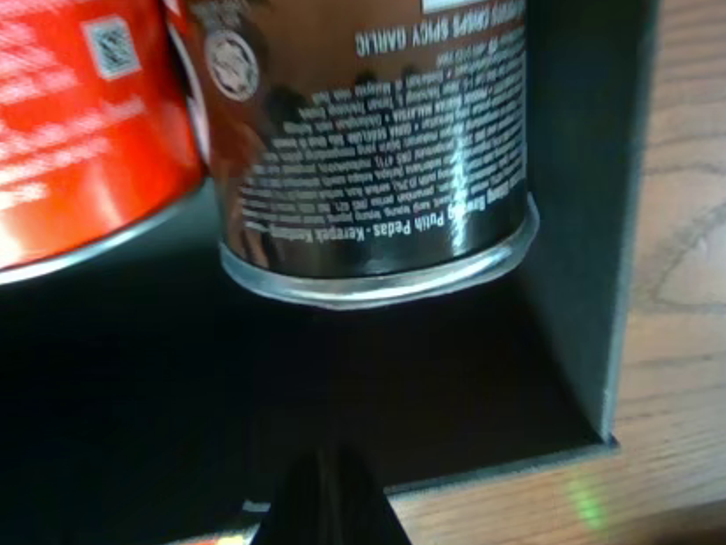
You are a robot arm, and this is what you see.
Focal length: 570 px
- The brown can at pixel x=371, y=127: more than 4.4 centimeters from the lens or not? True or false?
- True
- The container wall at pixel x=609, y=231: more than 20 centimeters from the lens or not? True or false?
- False
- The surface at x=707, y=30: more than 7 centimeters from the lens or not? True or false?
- True
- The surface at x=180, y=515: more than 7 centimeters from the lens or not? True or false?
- True
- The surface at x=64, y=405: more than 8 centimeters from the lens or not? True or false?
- True
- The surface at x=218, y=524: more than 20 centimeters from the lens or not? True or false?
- False
